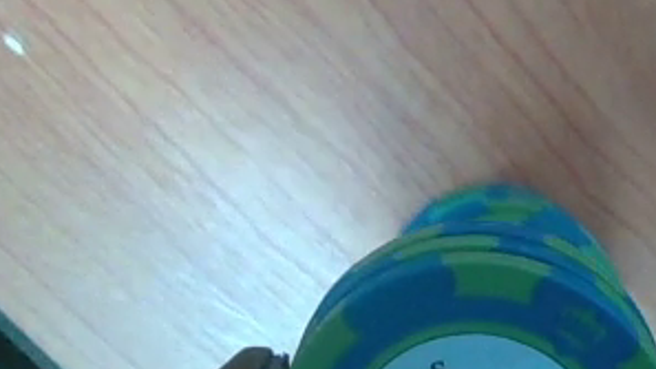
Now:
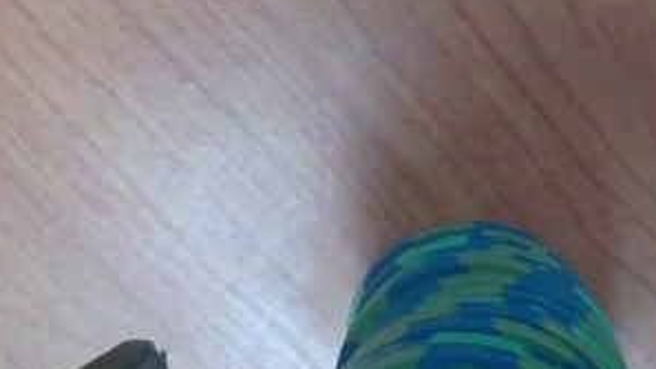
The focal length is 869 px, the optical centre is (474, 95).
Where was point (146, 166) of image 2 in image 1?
[209, 149]
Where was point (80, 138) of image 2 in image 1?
[151, 127]
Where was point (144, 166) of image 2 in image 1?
[207, 149]
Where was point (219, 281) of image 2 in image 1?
[273, 246]
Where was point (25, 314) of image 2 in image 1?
[102, 284]
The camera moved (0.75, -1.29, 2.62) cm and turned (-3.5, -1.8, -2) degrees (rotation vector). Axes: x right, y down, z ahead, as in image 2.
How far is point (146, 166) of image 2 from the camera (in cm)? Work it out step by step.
Same point in image 1: (209, 149)
Lens distortion: small
Without the rotation = (209, 149) rotated by (3.5, 1.8, 2) degrees = (238, 87)
Shift in x = 238 - 146 = 92 px
Pixels from centre = 238 - 474 = -236 px
Depth = (focal length · move right - pixels from centre · move ahead) / shift = (869 · 0.75 - (-236) · 2.62) / 92 = (651.75 - (-618.32)) / 92 = 1270.07 / 92 = 13.8 cm
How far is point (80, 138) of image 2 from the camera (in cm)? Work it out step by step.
Same point in image 1: (151, 127)
Lens distortion: small
Without the rotation = (151, 127) rotated by (3.5, 1.8, 2) degrees = (182, 63)
Shift in x = 182 - 80 = 102 px
Pixels from centre = 182 - 474 = -292 px
Depth = (focal length · move right - pixels from centre · move ahead) / shift = (869 · 0.75 - (-292) · 2.62) / 102 = (651.75 - (-765.04)) / 102 = 1416.79 / 102 = 13.9 cm
